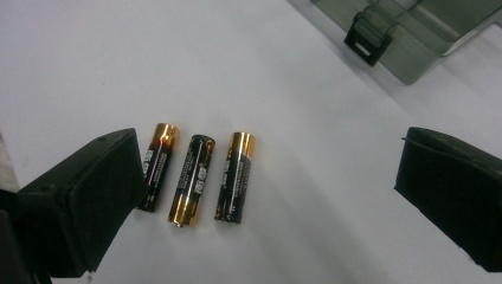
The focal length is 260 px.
Quick check: width of the battery at (181,217)?
=> 1.3 cm
How long is the battery at (181,217), measured along its longest visible side?
a. 3.0 cm
b. 5.0 cm
c. 1.8 cm
=> b
What's the camera depth reading for the battery at (181,217)?
a. 6.6 cm
b. 12.8 cm
=> b
